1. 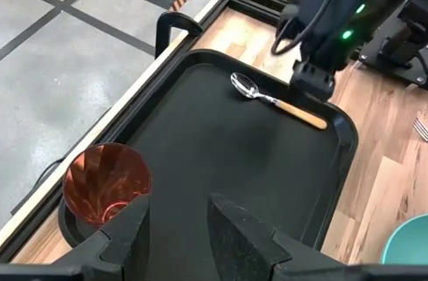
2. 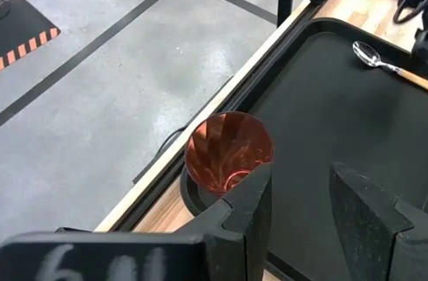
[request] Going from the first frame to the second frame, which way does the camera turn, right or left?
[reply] left
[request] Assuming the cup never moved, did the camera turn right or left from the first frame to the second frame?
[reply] left
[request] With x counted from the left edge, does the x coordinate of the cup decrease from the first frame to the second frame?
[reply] no
